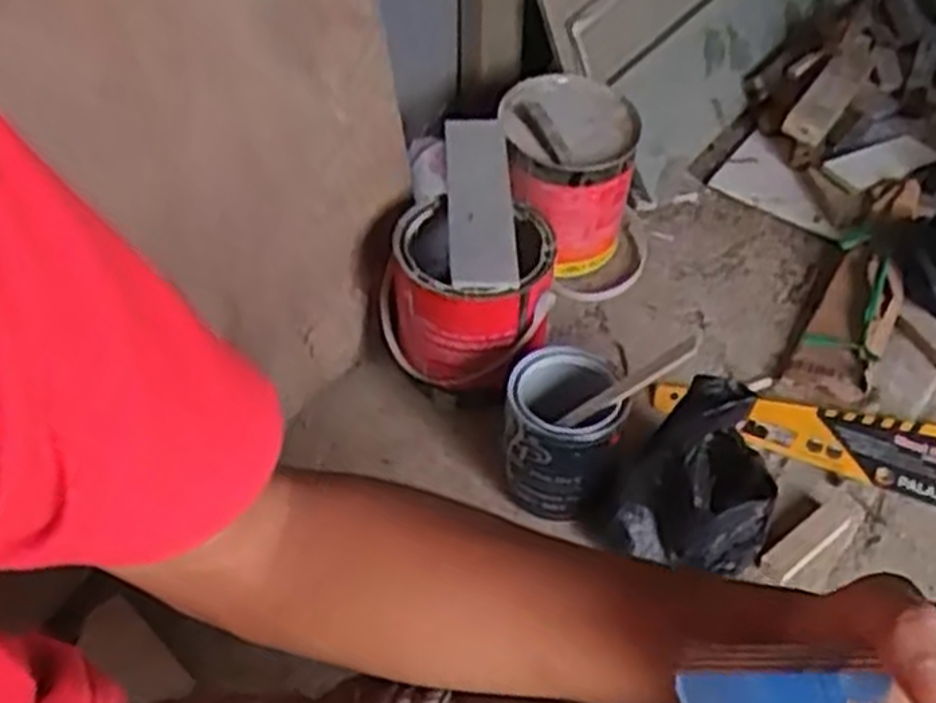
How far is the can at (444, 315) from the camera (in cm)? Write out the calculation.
Edge pixels: (441, 200), (441, 390)
Physical size: about 18.5 cm
Apparent size = 390 - 200 = 190 px
Focal length: about 1000 px
Distance from the camera = focal length * physical size / apparent size = 1000 * 18.5 / 190 = 97.4 cm
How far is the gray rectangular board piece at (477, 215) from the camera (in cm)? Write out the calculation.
Edge pixels: (475, 119), (485, 290)
Physical size: about 16.4 cm
Apparent size = sqrt((485 - 475)^2 + (290 - 119)^2) = 171 px
Distance from the camera = focal length * physical size / apparent size = 1000 * 16.4 / 171 = 95.9 cm
